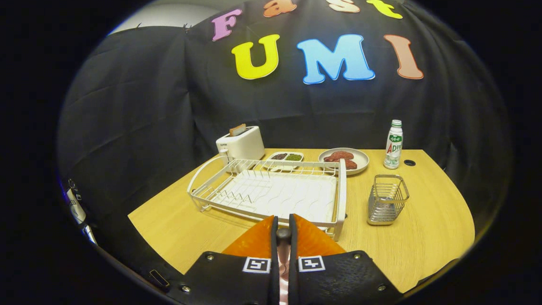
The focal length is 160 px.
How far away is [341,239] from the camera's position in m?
0.251

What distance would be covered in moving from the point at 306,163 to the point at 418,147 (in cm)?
63.8

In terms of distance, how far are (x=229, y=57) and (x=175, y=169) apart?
88.2 cm

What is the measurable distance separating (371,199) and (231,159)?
500 mm

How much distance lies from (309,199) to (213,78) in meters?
0.928

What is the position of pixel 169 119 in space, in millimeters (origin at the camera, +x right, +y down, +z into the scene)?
(-664, -246, 829)

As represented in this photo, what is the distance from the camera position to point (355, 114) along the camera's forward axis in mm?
621

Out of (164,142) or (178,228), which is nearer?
(178,228)

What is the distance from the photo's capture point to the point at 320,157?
605 millimetres

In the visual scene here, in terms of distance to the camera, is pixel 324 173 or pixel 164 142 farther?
pixel 164 142

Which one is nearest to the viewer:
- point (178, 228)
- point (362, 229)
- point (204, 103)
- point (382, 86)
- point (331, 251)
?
point (331, 251)

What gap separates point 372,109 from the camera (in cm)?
57.3

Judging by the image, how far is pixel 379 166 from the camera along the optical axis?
19.18 inches

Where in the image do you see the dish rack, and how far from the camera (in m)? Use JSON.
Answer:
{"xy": [270, 191], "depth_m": 0.456}

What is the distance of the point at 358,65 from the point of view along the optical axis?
51.2 cm

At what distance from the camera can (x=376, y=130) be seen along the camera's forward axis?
0.600m

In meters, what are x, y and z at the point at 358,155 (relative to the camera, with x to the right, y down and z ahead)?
(0.362, 0.012, 0.578)

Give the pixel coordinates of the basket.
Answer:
(387,200)

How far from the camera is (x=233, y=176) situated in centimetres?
59.9
